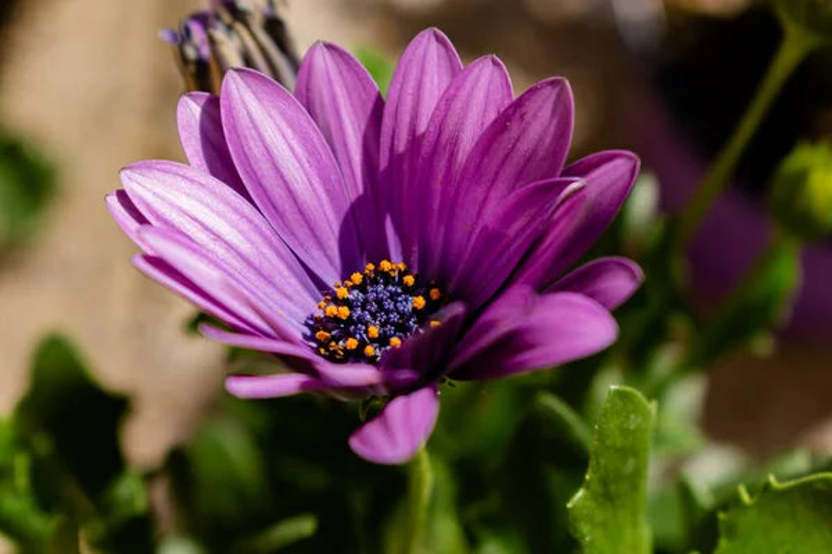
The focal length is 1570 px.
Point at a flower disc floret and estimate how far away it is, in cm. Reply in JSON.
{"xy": [373, 313], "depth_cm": 16.6}
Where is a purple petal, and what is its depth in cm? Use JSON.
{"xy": [412, 123], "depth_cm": 14.9}
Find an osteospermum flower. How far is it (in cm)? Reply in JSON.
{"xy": [386, 229], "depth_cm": 16.0}
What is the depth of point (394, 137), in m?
0.150
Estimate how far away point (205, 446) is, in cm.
20.7
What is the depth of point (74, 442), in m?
0.182
